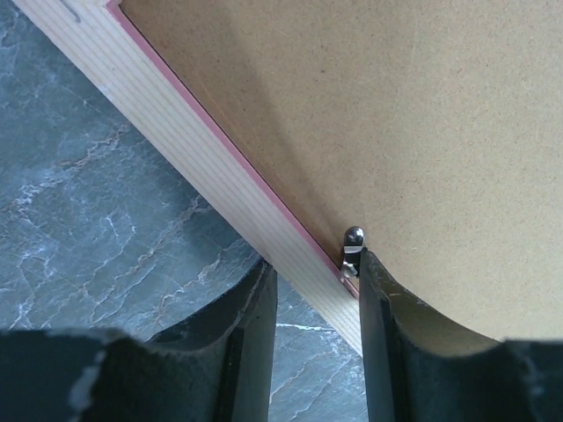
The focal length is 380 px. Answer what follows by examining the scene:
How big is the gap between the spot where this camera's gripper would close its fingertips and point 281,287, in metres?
0.025

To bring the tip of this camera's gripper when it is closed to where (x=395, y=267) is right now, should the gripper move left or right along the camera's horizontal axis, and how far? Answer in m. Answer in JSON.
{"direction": "right", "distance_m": 0.032}

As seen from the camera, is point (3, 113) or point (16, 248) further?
point (16, 248)

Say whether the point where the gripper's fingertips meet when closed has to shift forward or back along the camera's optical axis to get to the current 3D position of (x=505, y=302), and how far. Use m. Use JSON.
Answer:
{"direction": "forward", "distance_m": 0.021}

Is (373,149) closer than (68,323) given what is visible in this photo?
Yes

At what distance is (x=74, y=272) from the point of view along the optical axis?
150 mm

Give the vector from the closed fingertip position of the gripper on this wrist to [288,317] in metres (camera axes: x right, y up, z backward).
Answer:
(-0.011, -0.029, -0.025)

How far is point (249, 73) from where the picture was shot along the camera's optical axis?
0.112 meters

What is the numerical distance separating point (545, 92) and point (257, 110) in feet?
0.322

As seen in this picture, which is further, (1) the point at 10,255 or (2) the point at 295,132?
(1) the point at 10,255

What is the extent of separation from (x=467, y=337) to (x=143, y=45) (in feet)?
0.325

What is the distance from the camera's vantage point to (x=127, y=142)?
5.04 inches

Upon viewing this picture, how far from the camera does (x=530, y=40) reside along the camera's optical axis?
113 mm

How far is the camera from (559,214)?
0.147 metres

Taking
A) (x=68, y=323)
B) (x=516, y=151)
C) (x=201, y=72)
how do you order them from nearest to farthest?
(x=201, y=72), (x=516, y=151), (x=68, y=323)

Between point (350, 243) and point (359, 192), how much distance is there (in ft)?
0.069

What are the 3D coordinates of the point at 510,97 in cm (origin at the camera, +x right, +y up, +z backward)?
(7.8, 3.9, -12.1)

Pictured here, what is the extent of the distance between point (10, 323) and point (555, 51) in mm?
220

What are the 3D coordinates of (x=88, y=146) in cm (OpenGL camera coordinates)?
(-6.1, 2.0, -12.7)

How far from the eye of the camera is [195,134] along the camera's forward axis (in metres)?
0.109

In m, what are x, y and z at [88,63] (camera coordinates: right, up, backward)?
(-0.046, 0.036, -0.097)

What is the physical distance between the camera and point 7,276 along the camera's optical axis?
14.8 centimetres

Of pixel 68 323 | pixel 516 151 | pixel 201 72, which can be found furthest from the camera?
pixel 68 323

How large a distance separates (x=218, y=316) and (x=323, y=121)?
0.068 metres

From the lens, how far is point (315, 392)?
201mm

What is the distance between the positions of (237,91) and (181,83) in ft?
0.051

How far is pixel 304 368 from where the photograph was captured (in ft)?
0.625
